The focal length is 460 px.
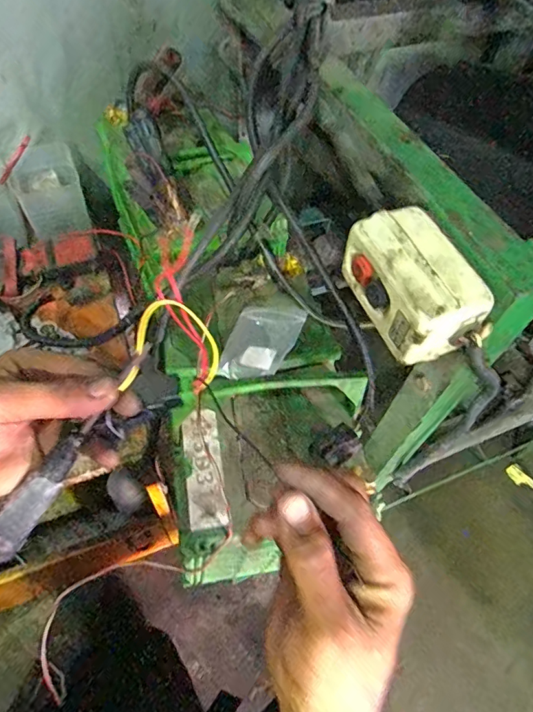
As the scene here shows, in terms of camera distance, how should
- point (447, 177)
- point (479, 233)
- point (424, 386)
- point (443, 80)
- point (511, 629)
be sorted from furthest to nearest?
point (511, 629), point (443, 80), point (424, 386), point (447, 177), point (479, 233)

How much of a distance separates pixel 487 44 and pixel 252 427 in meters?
0.553

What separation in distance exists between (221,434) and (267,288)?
0.561ft

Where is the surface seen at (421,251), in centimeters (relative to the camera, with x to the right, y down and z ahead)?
(10.5, -7.1, 31.0)

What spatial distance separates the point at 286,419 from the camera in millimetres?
416

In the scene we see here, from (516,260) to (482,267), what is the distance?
0.021 meters

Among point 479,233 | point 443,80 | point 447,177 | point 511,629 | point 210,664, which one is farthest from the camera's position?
point 511,629

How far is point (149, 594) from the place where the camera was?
2.837 ft

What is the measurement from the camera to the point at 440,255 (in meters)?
0.308

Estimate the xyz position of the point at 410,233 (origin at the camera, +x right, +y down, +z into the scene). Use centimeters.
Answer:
(10.2, -8.6, 32.0)

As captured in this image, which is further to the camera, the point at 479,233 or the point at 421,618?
the point at 421,618

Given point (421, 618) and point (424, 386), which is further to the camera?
point (421, 618)

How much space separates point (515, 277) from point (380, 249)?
0.087m

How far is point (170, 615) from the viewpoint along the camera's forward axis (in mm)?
851

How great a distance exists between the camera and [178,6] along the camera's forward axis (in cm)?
59.8

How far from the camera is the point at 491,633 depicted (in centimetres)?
87.5

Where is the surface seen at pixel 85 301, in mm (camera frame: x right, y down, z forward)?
(-247, -74, 620)

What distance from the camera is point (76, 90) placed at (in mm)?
627

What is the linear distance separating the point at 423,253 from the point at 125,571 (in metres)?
0.827

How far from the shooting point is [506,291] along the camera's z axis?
291 mm

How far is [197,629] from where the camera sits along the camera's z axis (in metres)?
0.837

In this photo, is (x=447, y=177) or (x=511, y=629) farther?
(x=511, y=629)

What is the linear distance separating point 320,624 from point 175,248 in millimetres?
409
